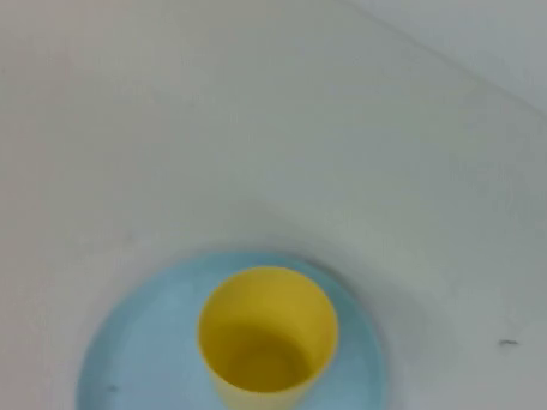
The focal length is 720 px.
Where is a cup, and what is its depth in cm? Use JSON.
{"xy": [269, 321], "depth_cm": 46.6}
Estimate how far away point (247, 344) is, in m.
0.472
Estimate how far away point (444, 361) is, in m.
0.493
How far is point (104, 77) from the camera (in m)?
0.575
